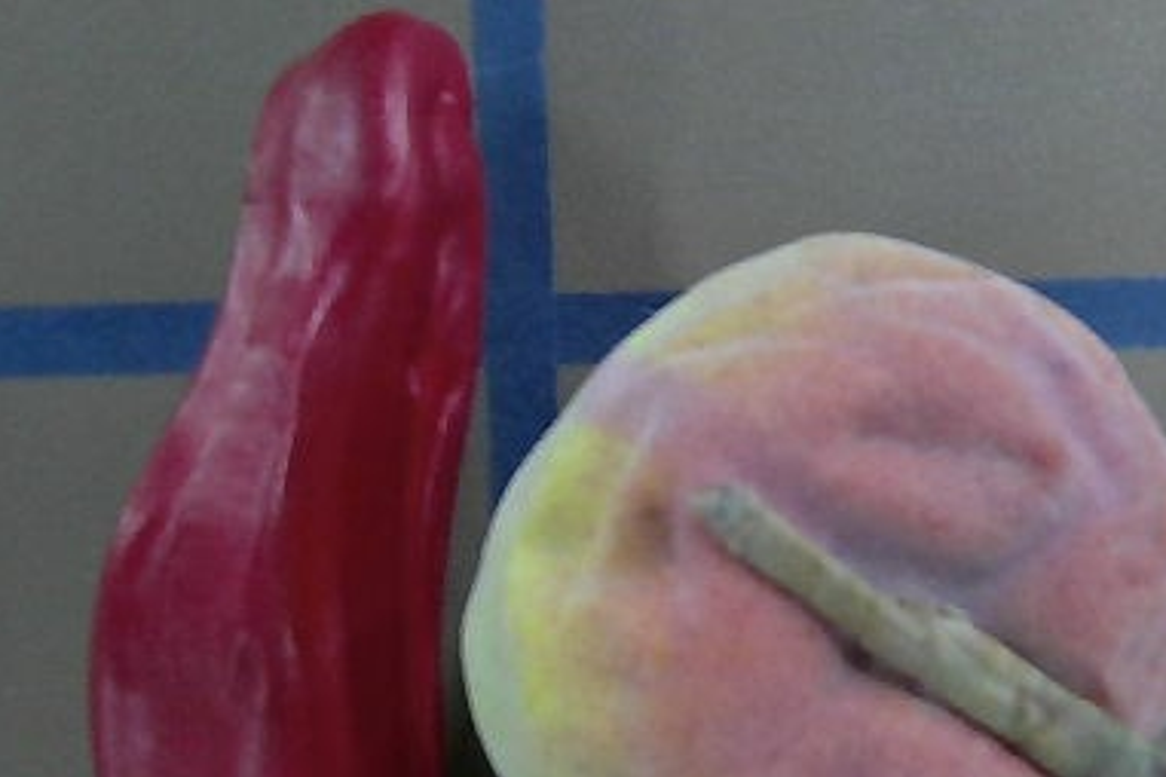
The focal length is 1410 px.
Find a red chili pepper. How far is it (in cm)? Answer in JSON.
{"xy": [267, 628], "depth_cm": 16.2}
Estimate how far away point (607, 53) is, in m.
0.196
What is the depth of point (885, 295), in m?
0.139
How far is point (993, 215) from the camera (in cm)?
19.7
